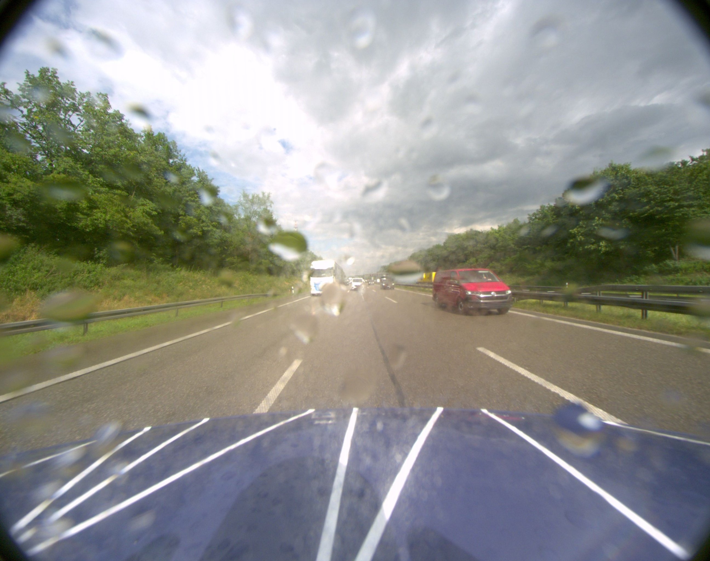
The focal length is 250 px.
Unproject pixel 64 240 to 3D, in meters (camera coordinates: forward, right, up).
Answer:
(14.10, -16.49, 2.40)

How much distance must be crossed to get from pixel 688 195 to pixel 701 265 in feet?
23.6

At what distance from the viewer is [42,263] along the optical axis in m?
11.2

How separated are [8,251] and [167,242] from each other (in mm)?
10232

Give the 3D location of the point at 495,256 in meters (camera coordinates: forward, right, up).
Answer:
(68.55, 38.37, 7.36)

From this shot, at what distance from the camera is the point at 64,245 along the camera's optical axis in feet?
45.5

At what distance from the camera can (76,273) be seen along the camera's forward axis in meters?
12.4

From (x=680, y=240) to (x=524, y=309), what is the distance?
113ft

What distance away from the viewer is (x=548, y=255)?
48.6 metres

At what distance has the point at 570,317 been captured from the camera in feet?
29.0

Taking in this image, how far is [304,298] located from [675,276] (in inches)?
1503

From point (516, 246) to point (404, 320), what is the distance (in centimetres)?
6525

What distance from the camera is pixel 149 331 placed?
372 inches

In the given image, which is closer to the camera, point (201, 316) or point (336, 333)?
point (336, 333)

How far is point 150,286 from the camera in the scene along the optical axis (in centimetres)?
1540

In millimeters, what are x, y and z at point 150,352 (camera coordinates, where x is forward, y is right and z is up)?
(6427, -5317, -1779)

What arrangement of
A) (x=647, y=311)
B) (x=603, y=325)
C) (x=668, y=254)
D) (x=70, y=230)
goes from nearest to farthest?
(x=647, y=311), (x=603, y=325), (x=70, y=230), (x=668, y=254)

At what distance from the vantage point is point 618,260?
3406 cm

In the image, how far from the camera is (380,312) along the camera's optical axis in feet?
41.2

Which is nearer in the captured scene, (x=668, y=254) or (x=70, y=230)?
(x=70, y=230)

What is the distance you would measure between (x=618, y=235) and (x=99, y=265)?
53.9 meters

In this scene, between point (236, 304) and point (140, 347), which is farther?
point (236, 304)

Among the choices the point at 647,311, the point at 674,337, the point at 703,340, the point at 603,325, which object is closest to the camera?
the point at 703,340
